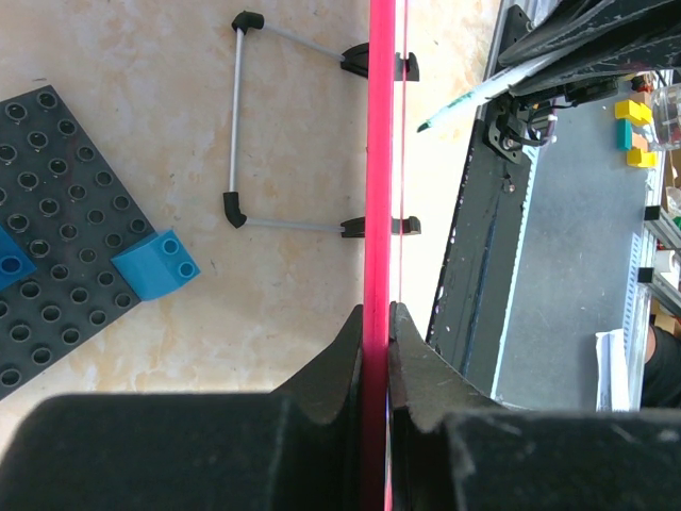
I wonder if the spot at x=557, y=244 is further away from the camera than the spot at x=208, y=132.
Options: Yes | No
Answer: Yes
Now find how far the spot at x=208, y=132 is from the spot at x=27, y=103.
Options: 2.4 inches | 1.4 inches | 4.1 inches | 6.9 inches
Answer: 4.1 inches
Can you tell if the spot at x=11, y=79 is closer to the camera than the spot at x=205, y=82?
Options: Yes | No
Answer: Yes
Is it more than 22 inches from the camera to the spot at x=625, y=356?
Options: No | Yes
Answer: Yes
